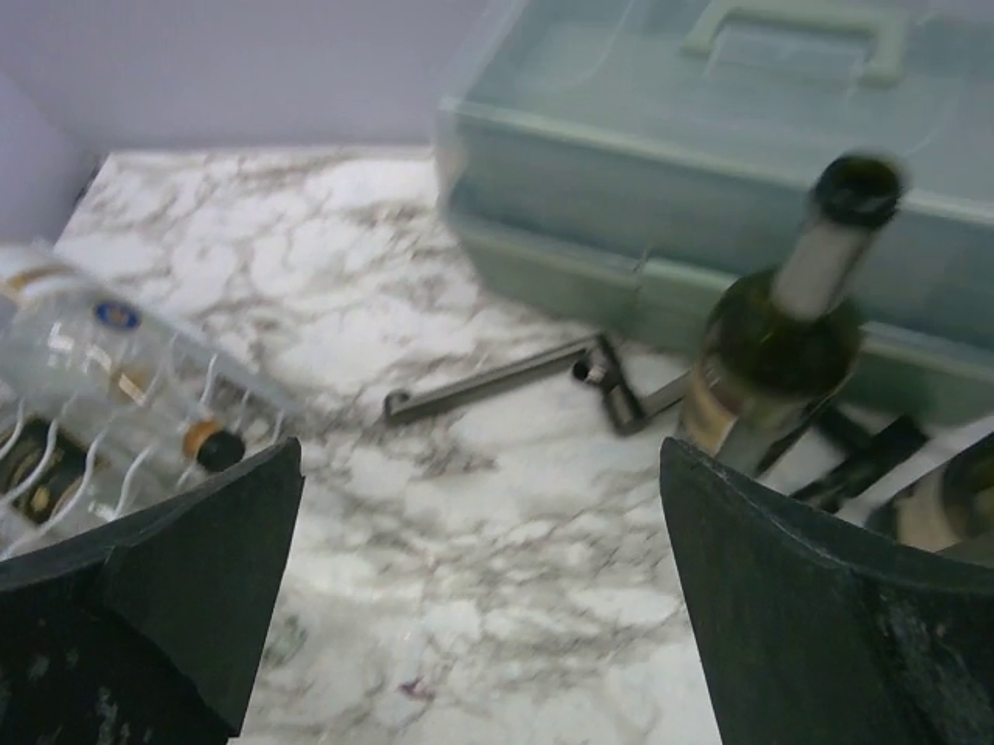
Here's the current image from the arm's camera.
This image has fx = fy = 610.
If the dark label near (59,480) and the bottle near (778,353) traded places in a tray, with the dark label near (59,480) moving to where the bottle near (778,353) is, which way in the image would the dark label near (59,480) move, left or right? right
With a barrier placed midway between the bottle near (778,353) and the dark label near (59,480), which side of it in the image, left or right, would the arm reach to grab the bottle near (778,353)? right
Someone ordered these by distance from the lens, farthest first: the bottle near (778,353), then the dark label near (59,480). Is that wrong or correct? wrong
